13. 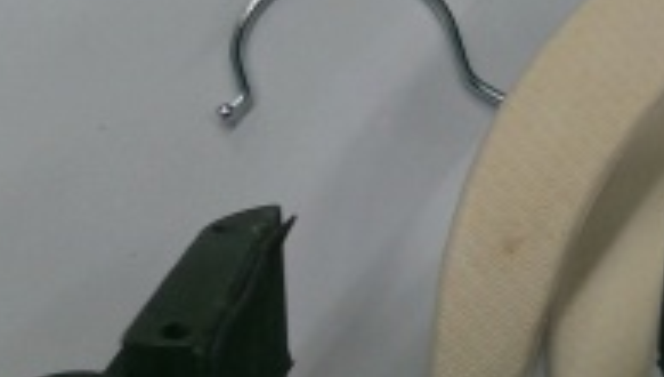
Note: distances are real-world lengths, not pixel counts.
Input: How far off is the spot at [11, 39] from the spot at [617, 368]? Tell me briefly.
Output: Roughly 0.141 m in a straight line.
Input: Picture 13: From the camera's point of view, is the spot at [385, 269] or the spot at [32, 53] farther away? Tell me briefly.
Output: The spot at [32, 53], I'd say.
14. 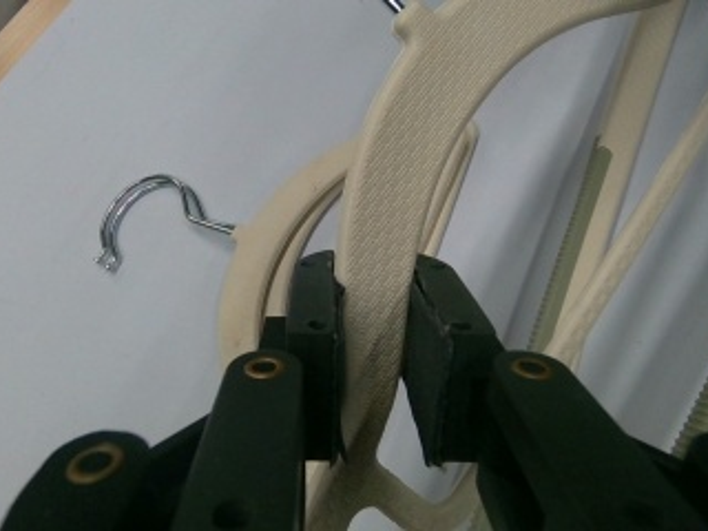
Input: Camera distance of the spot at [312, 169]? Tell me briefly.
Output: The spot at [312, 169] sits about 0.208 m away.
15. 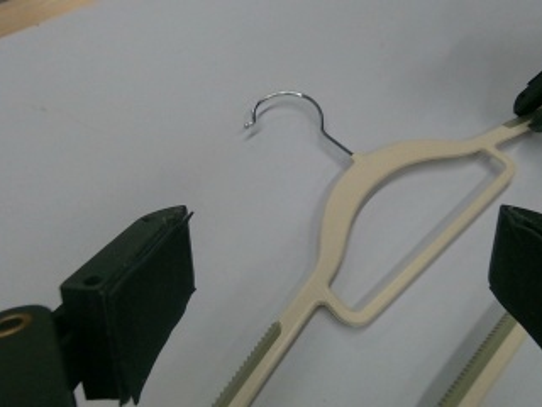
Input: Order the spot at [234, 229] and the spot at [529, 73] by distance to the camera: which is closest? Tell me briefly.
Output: The spot at [234, 229], by the look of it.
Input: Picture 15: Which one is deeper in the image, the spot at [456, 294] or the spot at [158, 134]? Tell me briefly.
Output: The spot at [158, 134] is further away.
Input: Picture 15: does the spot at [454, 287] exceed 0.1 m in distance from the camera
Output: yep
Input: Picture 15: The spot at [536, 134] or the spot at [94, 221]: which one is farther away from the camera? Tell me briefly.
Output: The spot at [536, 134], I'd say.
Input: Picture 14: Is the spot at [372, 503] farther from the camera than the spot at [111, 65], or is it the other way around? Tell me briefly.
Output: The spot at [111, 65] is further.
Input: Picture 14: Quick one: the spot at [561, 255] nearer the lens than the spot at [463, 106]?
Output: nope
